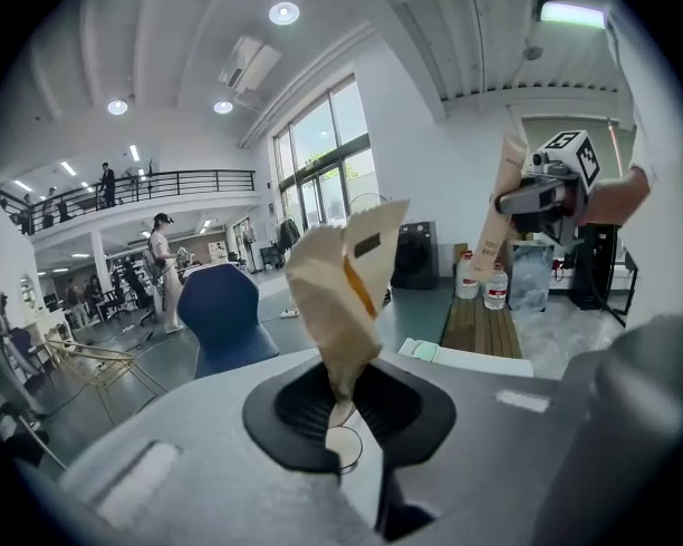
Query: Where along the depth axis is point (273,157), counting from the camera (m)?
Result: Roughly 4.600 metres
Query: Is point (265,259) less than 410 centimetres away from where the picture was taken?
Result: No
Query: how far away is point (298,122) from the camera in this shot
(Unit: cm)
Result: Roughly 374.8 centimetres
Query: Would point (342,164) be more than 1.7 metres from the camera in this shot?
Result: Yes
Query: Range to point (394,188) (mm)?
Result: Roughly 2631 millimetres
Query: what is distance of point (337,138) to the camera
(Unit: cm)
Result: Roughly 319.8 centimetres
